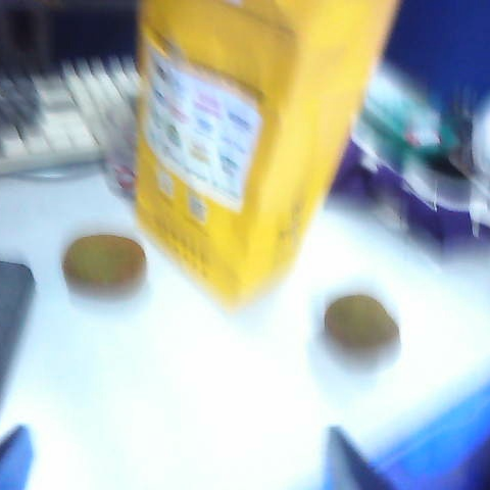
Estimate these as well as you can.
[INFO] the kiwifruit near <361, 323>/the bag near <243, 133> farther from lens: The kiwifruit
